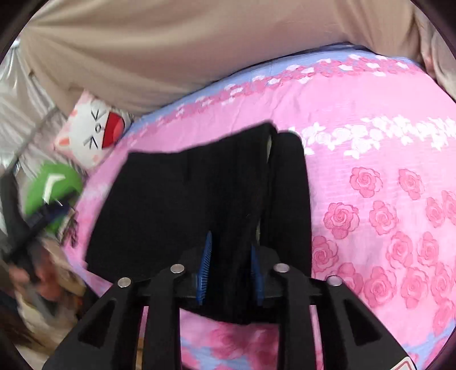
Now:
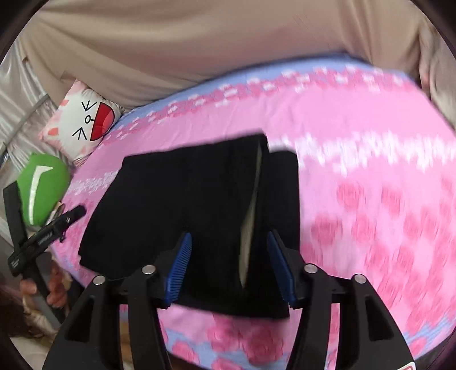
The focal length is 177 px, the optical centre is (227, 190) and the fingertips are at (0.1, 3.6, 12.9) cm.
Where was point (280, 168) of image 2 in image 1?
[287, 158]
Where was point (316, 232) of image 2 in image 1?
[329, 222]
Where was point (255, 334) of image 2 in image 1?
[260, 339]
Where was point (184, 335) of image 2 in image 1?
[186, 340]
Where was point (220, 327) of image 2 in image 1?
[222, 331]
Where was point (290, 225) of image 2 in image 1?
[299, 217]
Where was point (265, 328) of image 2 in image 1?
[269, 333]
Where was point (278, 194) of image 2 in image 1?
[286, 183]
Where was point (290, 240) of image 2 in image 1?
[300, 232]
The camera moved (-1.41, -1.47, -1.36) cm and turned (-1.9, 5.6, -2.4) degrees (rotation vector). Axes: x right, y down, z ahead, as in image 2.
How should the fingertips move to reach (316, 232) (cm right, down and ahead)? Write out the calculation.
Same point in image 1: (329, 222)
Lens distortion: significant, but it mostly cancels in the depth
Corrected for the turn = (329, 222) rotated by (1.9, -5.6, 2.4) degrees = (305, 218)
Disparity in y = 218 - 232 = -14 px
Pixels from centre = 218 - 190 = 28 px
Depth = (focal length * move down - pixels from centre * move ahead) / disparity = (177 * (-1.47) - 28 * (-1.36)) / (-14) = (-260.19 - (-38.08)) / (-14) = -222.11 / (-14) = 15.9 cm
Right of the camera ≈ 9.0 cm
Down from the camera ≈ 4.2 cm
Offset = (right, down, depth) - fingertips = (9.0, 4.2, 15.9) - (0.1, 3.6, 12.9) = (8.9, 0.6, 3.0) cm
If I closed now, would that point be between the fingertips? no
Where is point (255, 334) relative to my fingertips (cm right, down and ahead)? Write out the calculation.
Same point in image 1: (260, 339)
Lens distortion: significant, but it mostly cancels in the depth
Corrected for the turn = (260, 339) rotated by (1.9, -5.6, 2.4) degrees = (236, 328)
Disparity in x = 236 - 255 = -19 px
Pixels from centre = 236 - 227 = 9 px
Depth = (focal length * move right - pixels from centre * move ahead) / disparity = (177 * (-1.41) - 9 * (-1.36)) / (-19) = (-249.57 - (-12.24)) / (-19) = -237.33 / (-19) = 12.5 cm
Right of the camera ≈ 2.7 cm
Down from the camera ≈ 13.8 cm
Offset = (right, down, depth) - fingertips = (2.7, 13.8, 12.5) - (0.1, 3.6, 12.9) = (2.6, 10.2, -0.4) cm
If I closed now, would that point be between the fingertips? no
